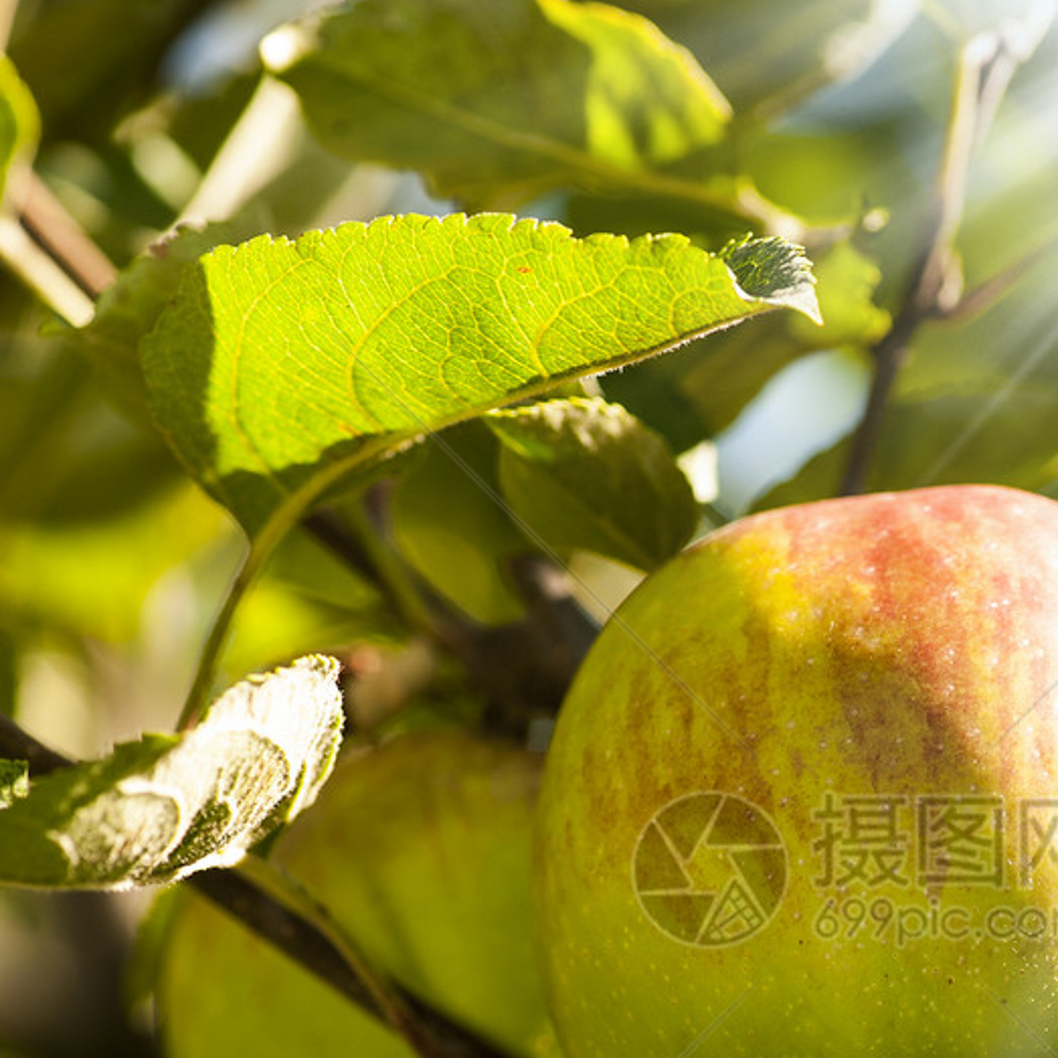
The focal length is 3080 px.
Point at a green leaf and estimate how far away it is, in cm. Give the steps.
Position in the image: (419, 334)
Edges: (146, 387), (800, 255)
Apparent size = sqrt((800 - 146)^2 + (387 - 255)^2) = 667 px
True size ≈ 6.1 cm
Distance from the camera = focal length * true size / apparent size = 3080 * 6.1 / 667 = 28.2 cm
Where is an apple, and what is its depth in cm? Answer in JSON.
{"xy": [913, 874], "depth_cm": 27.7}
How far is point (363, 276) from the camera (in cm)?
27.6
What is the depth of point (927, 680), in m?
0.286
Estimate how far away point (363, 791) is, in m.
0.359
